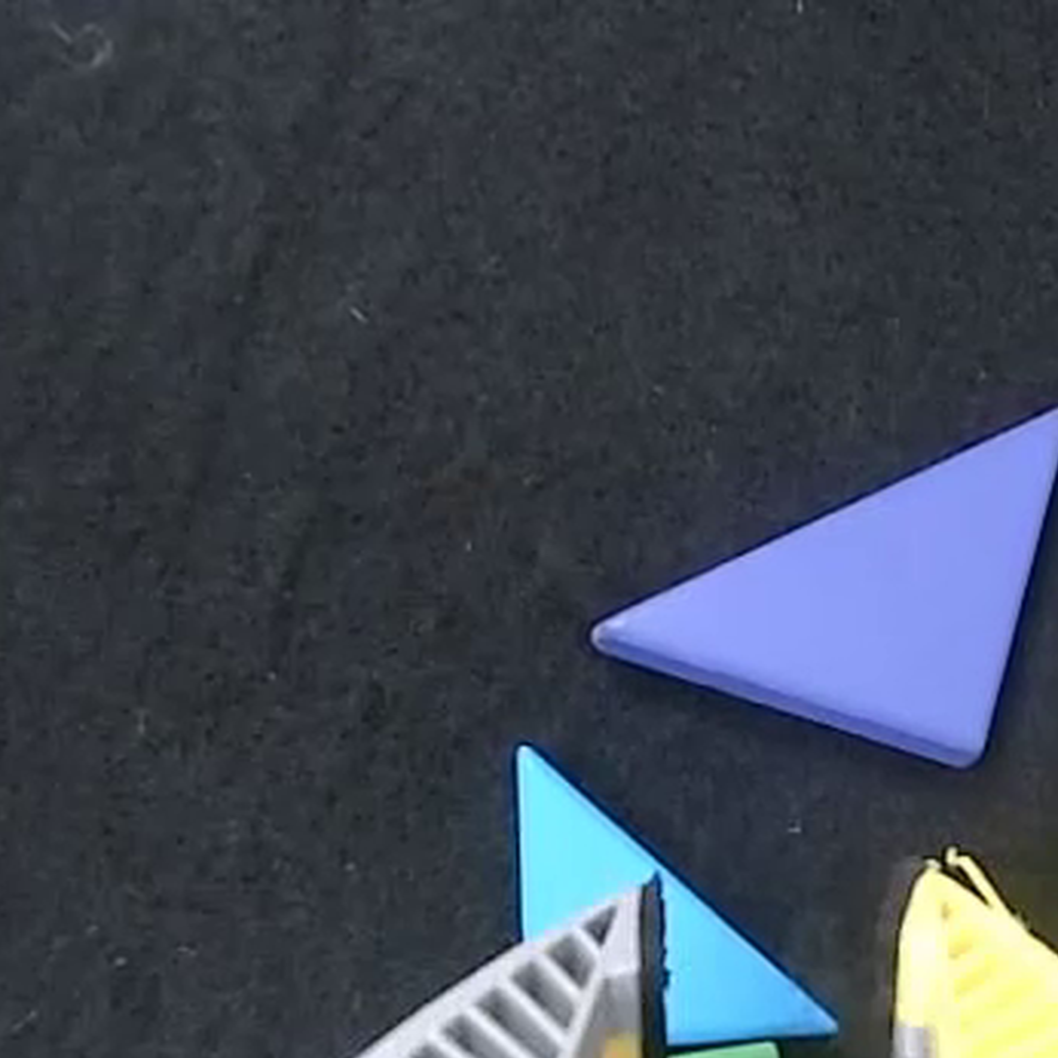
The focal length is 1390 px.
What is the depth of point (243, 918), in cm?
15.7
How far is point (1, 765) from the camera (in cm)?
15.9
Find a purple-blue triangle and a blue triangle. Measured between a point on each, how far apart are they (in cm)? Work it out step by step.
Purple-blue triangle: at (863, 625), depth: about 16.4 cm
Blue triangle: at (735, 995), depth: about 15.1 cm
Gap across the image: about 4.4 cm
Depth gap = 16.4 - 15.1 = 1.3 cm
Total distance = sqrt(gap across the image^2 + depth gap^2) = sqrt(4.4^2 + 1.3^2) = 4.6 cm
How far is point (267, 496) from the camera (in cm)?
17.0
